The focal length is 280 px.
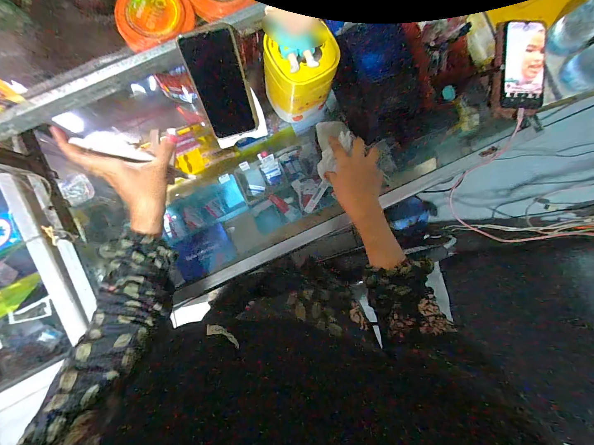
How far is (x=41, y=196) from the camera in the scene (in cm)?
47.4

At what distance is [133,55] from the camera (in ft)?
1.245

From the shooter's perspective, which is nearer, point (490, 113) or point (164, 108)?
point (490, 113)

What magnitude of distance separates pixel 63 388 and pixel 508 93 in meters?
0.787

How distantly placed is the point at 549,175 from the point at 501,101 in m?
0.315

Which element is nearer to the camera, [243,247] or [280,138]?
[243,247]

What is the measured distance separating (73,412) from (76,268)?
1.013ft

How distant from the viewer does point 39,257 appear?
0.496 meters

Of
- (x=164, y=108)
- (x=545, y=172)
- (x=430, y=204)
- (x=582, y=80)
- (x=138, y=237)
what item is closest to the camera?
(x=138, y=237)

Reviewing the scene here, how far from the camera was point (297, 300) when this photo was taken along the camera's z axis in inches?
17.20

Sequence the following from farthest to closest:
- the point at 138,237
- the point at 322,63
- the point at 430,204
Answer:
the point at 430,204 → the point at 322,63 → the point at 138,237

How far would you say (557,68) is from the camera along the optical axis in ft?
1.706

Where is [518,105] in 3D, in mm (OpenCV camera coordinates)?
(410, -217, 510)

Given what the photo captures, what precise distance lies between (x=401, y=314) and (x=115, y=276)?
382 mm

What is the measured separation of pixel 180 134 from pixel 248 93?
1.560 feet

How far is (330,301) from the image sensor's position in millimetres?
427

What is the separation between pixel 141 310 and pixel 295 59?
412 mm

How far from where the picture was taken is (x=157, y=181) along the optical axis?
0.375 meters

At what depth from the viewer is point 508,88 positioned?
1.671 ft

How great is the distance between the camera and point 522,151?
75.0 cm

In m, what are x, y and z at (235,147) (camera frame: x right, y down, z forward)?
(-0.183, -0.223, 0.818)

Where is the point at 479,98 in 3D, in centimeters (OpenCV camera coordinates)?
(37.3, -25.4, 56.2)

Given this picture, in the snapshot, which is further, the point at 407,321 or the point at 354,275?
the point at 354,275
